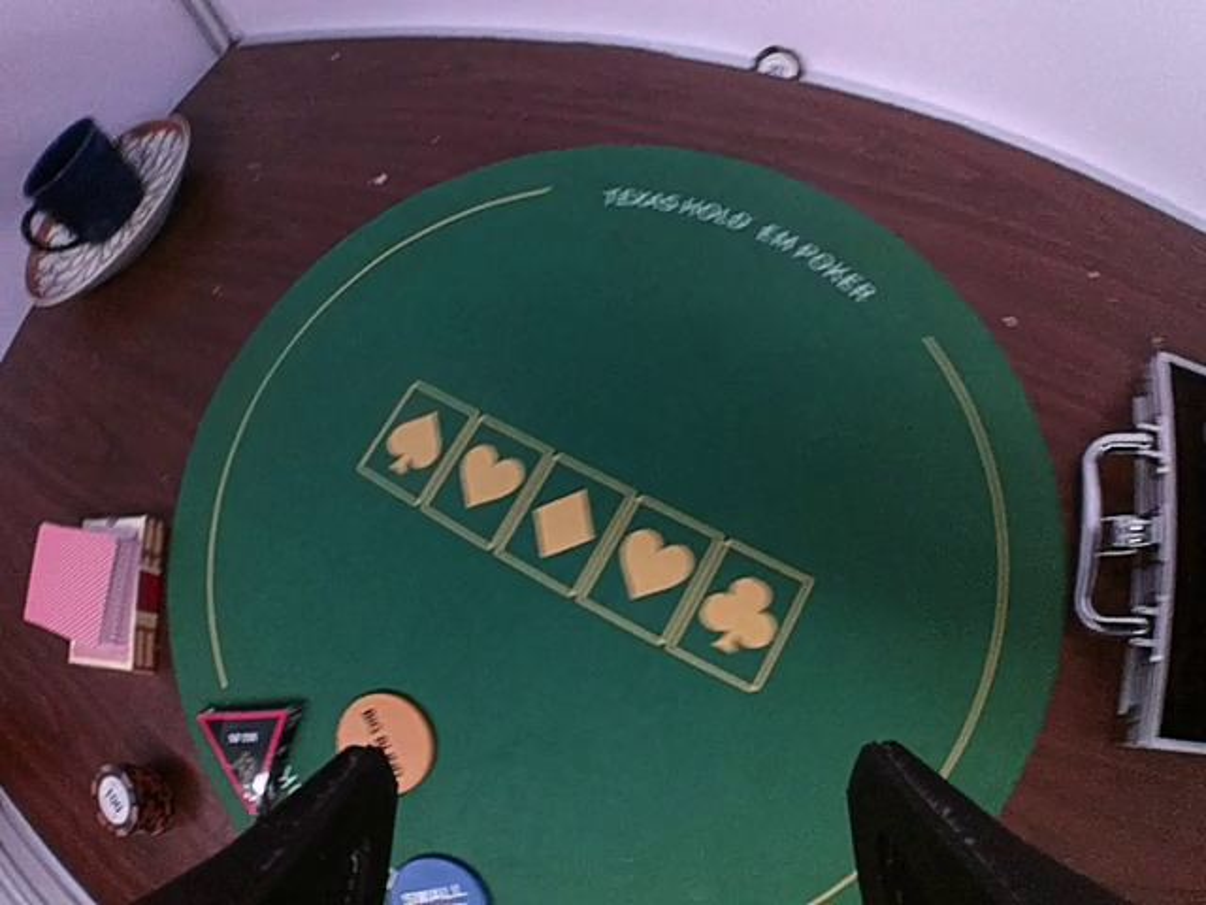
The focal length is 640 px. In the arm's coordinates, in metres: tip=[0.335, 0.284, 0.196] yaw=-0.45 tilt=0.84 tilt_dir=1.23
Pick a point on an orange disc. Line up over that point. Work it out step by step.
Orange disc: pixel (383, 721)
Spot straight below the gripper: (674, 742)
Offset right in the picture ~ -0.134 m
Offset up in the picture ~ 0.006 m
Picture right, in the arm's axes = (cos(yaw), sin(yaw)) = (cos(-0.45), sin(-0.45)) = (0.900, -0.435)
Picture up, in the arm's axes = (-sin(yaw), cos(yaw)) = (0.435, 0.900)
Move = offset right * picture right + offset up * picture up = -0.134 * (0.900, -0.435) + 0.006 * (0.435, 0.900) = (-0.118, 0.064) m
New position = tip + move = (0.335, 0.284) + (-0.118, 0.064) = (0.217, 0.348) m
Length of the move = sqrt((-0.118)**2 + 0.064**2) = 0.134 m
Lined up already (within 0.02 m)? 0.134 >= 0.02, so no
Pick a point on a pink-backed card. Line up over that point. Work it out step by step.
Pink-backed card: pixel (72, 557)
Spot straight below the gripper: (674, 742)
Offset right in the picture ~ -0.344 m
Offset up in the picture ~ 0.073 m
Picture right, in the arm's axes = (cos(yaw), sin(yaw)) = (cos(-0.45), sin(-0.45)) = (0.900, -0.435)
Picture up, in the arm's axes = (-sin(yaw), cos(yaw)) = (0.435, 0.900)
Move = offset right * picture right + offset up * picture up = -0.344 * (0.900, -0.435) + 0.073 * (0.435, 0.900) = (-0.278, 0.215) m
New position = tip + move = (0.335, 0.284) + (-0.278, 0.215) = (0.057, 0.499) m
Length of the move = sqrt((-0.278)**2 + 0.215**2) = 0.351 m
Lined up already (within 0.02 m)? 0.351 >= 0.02, so no
